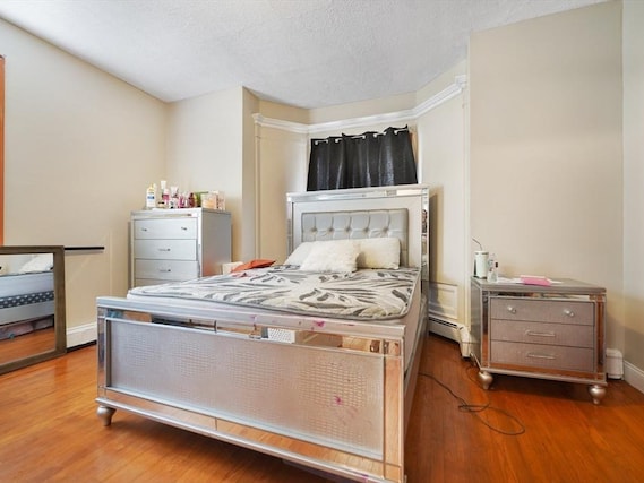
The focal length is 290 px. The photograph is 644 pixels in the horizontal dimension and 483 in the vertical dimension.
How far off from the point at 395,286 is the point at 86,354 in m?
2.69

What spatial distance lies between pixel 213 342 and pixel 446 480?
109 cm

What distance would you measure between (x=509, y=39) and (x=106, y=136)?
3724mm

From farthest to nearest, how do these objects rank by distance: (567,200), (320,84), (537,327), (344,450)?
(320,84)
(567,200)
(537,327)
(344,450)

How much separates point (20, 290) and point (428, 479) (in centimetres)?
309

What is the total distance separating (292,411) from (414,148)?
2.95m

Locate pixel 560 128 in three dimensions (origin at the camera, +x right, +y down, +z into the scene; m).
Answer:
(1.75, -0.83, 2.07)

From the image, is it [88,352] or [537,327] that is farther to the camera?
[88,352]

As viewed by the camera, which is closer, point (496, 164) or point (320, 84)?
point (496, 164)

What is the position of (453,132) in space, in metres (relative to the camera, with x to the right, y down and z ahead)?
(1.25, -1.04, 2.72)

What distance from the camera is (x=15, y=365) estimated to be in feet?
6.99

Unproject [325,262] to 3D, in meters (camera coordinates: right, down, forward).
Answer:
(0.03, 0.18, 2.36)

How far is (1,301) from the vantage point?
224 centimetres

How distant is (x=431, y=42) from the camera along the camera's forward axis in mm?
2404

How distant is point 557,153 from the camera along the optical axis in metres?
2.08

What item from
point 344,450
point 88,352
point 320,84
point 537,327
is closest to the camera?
point 344,450

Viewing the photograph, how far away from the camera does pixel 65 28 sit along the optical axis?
90.5 inches

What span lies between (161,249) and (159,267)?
0.19 metres

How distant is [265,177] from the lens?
343 cm

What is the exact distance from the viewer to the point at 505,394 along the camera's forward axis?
5.87ft

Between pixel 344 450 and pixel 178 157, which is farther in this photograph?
pixel 178 157

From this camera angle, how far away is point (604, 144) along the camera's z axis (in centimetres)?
198

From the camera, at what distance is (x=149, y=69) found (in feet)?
9.33
